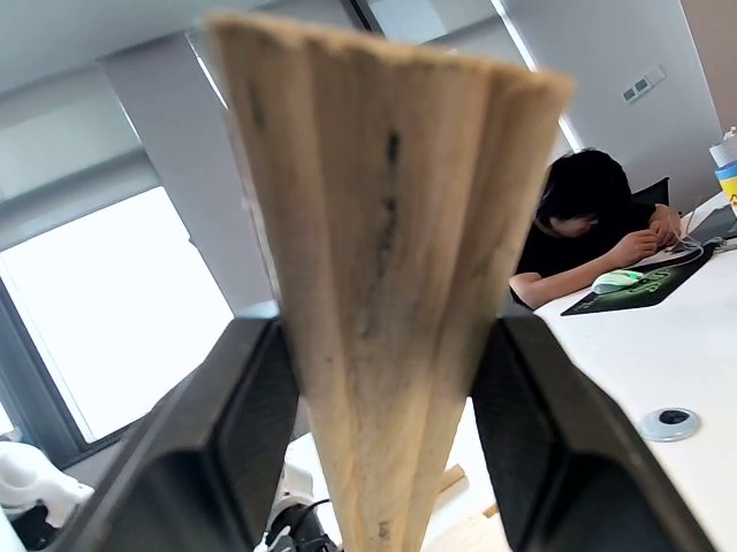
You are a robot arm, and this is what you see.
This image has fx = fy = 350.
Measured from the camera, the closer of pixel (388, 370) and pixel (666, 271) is pixel (388, 370).
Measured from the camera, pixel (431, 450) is 3.7 in away.
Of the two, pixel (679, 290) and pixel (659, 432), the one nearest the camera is pixel (659, 432).
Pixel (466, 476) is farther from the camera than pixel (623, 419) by 15.9 in.
